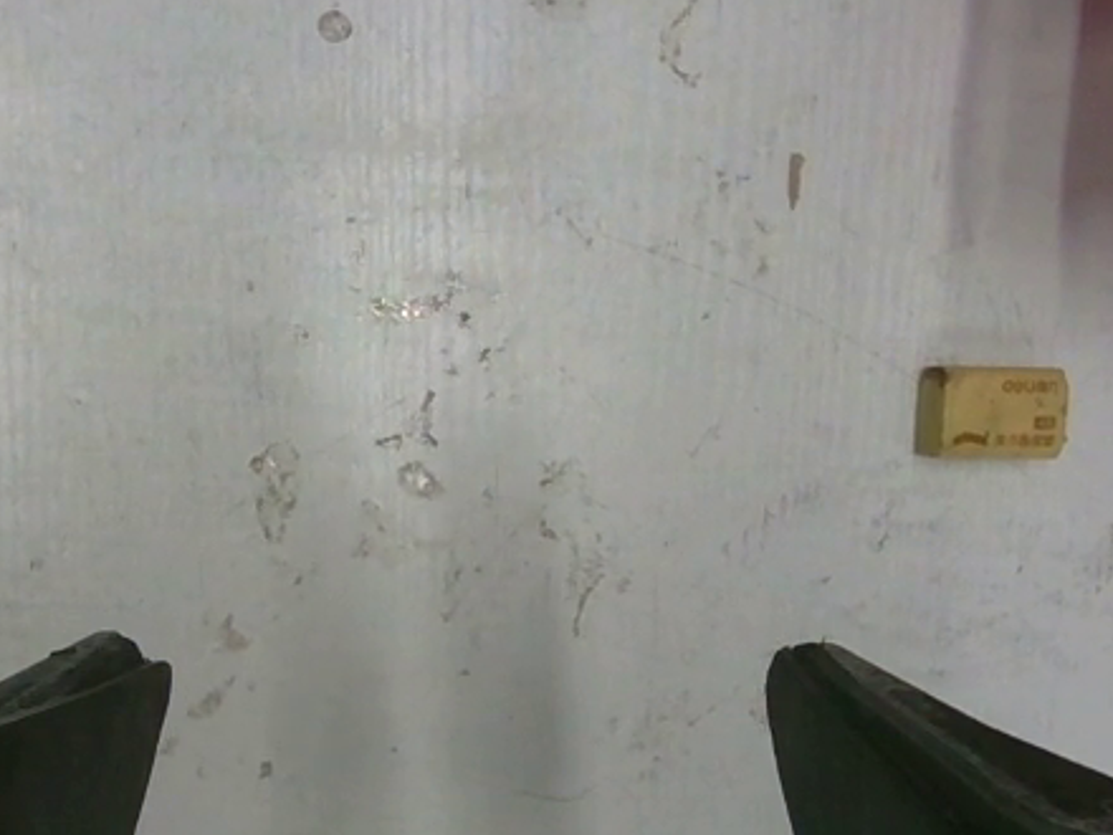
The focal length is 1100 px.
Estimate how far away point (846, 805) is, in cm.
12.1
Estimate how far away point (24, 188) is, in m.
0.231
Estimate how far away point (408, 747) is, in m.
0.262
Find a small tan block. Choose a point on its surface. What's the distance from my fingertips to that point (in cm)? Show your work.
Where the fingertips would meet: pixel (460, 665), depth ~ 14.9 cm
Small tan block: pixel (992, 411), depth ~ 25.9 cm
Forward = object depth - fingertip depth = 25.9 - 14.9 = 11.0 cm
Right of the fingertips ~ 12.4 cm
Down from the fingertips ~ -4.6 cm
Straight-line distance = sqrt(forward**2 + right**2 + down**2) = sqrt(11.0**2 + 12.4**2 + (-4.6)**2) = 17.2 cm
